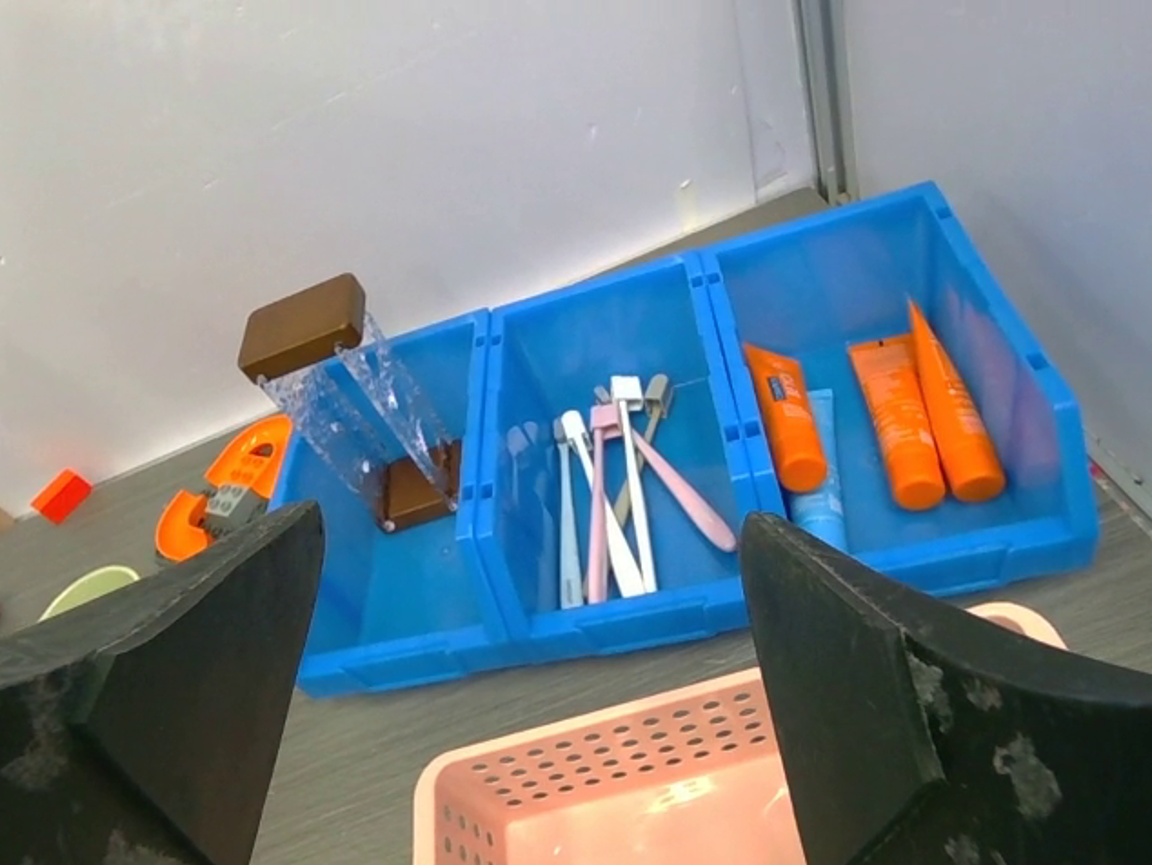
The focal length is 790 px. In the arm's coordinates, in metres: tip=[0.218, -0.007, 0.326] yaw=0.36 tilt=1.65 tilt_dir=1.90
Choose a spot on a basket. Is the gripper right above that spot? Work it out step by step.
Basket: at (640, 789)
Where the gripper would land: below the picture
Error right in the picture ≈ -0.059 m
Error up in the picture ≈ 0.066 m
Picture right, in the arm's axes = (cos(yaw), sin(yaw)) = (cos(0.36), sin(0.36)) = (0.936, 0.352)
Picture up, in the arm's axes = (-sin(yaw), cos(yaw)) = (-0.352, 0.936)
Move = error right · picture right + error up · picture up = -0.059 · (0.936, 0.352) + 0.066 · (-0.352, 0.936) = (-0.078, 0.041) m
New position = tip + move = (0.218, -0.007) + (-0.078, 0.041) = (0.140, 0.034) m
Distance to move = √((-0.078)² + 0.041²) = 0.088 m
Lined up (within 0.02 m)? 0.088 ≥ 0.02, so no
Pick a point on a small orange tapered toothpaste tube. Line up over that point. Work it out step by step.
Small orange tapered toothpaste tube: at (971, 467)
Where the gripper would land: below the picture
Error right in the picture ≈ 0.155 m
Error up in the picture ≈ 0.208 m
Picture right, in the arm's axes = (cos(yaw), sin(yaw)) = (cos(0.36), sin(0.36)) = (0.936, 0.352)
Picture up, in the arm's axes = (-sin(yaw), cos(yaw)) = (-0.352, 0.936)
Move = error right · picture right + error up · picture up = 0.155 · (0.936, 0.352) + 0.208 · (-0.352, 0.936) = (0.072, 0.249) m
New position = tip + move = (0.218, -0.007) + (0.072, 0.249) = (0.290, 0.242) m
Distance to move = √(0.072² + 0.249²) = 0.259 m
Lined up already (within 0.02 m)? 0.259 ≥ 0.02, so no
